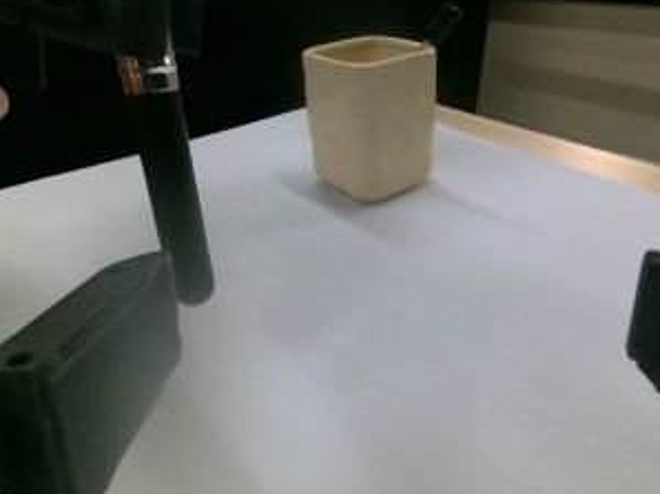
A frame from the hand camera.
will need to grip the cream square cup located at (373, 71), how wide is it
9.5 centimeters.
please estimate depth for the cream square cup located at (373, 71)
32.2 centimeters.
